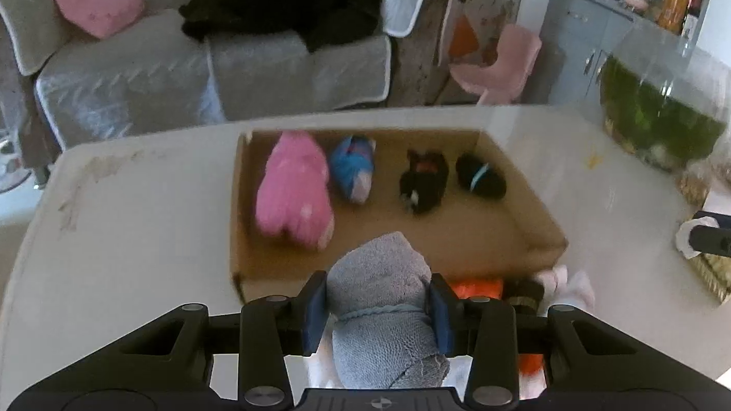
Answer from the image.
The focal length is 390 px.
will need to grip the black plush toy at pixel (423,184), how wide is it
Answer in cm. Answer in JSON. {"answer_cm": 5.3}
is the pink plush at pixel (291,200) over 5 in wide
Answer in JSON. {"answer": false}
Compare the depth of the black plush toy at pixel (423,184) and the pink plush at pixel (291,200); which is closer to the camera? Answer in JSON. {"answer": "pink plush"}
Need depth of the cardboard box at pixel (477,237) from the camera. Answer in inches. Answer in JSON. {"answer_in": 17.0}
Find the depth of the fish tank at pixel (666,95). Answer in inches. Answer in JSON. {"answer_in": 22.3}
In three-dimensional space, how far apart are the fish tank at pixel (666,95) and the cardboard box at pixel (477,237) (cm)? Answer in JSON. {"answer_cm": 50.6}
